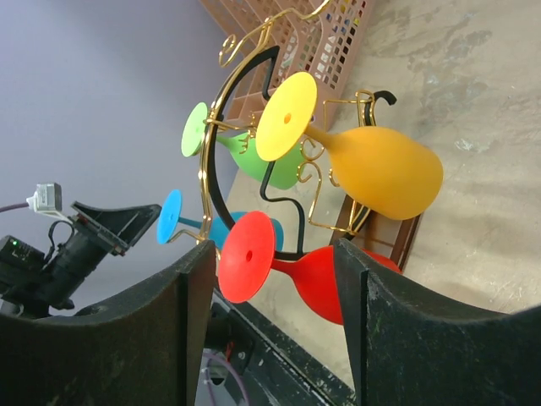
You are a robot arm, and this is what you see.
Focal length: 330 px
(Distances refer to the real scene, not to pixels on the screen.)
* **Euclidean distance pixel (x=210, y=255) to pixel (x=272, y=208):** 0.605 m
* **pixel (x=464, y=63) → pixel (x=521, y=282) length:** 0.310 m
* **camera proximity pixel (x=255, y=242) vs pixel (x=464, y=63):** pixel (x=255, y=242)
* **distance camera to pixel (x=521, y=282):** 0.334 m
